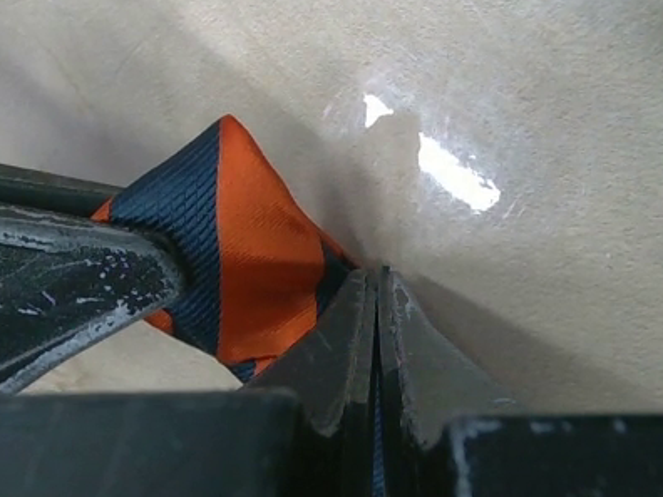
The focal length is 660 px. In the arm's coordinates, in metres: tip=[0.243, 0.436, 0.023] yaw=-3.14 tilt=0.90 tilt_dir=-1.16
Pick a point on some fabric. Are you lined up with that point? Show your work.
Fabric: pixel (263, 270)
Where the gripper would land if lowered straight down: (394, 278)
Error right in the picture: about -0.012 m
Error up in the picture: about 0.006 m
Picture right, in the arm's axes = (cos(yaw), sin(yaw)) = (cos(-3.14), sin(-3.14)) = (-1.000, -0.002)
Picture up, in the arm's axes = (-sin(yaw), cos(yaw)) = (0.002, -1.000)
Move = error right * picture right + error up * picture up = -0.012 * (-1.000, -0.002) + 0.006 * (0.002, -1.000) = (0.012, -0.006) m
New position = tip + move = (0.243, 0.436) + (0.012, -0.006) = (0.255, 0.430) m
Distance to move = sqrt(0.012^2 + (-0.006)^2) = 0.013 m
Lined up (within 0.02 m)? 0.013 < 0.02, so yes
